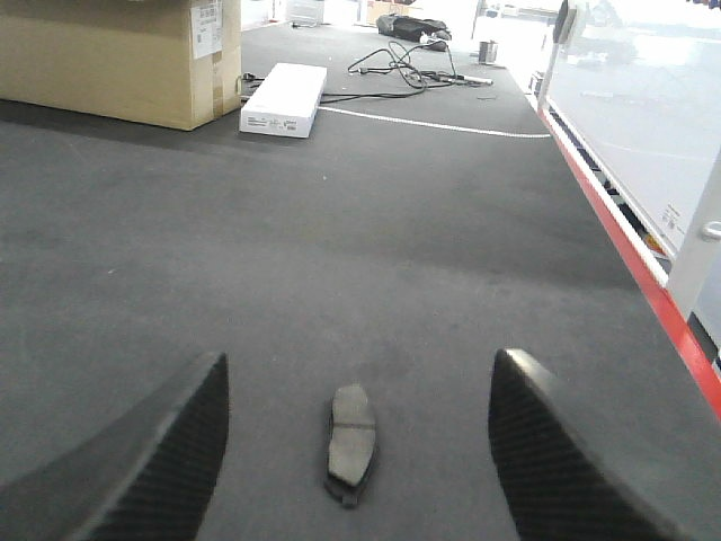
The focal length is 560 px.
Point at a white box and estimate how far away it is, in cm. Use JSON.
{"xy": [282, 107], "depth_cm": 115.8}
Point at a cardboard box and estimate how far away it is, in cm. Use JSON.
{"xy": [121, 59], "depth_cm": 105.2}
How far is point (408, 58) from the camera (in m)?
2.373
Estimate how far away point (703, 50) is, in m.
0.751
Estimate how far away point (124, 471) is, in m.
0.073
